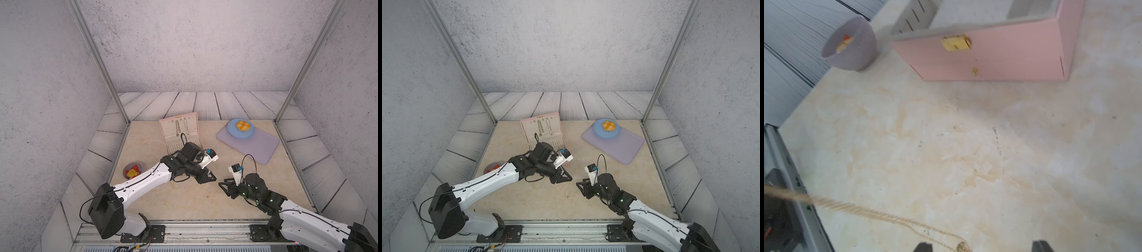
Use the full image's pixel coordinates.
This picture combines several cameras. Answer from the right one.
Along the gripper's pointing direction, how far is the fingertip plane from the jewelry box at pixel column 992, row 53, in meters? 0.188 meters
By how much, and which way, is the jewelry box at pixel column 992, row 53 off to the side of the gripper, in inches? 0.4 inches right
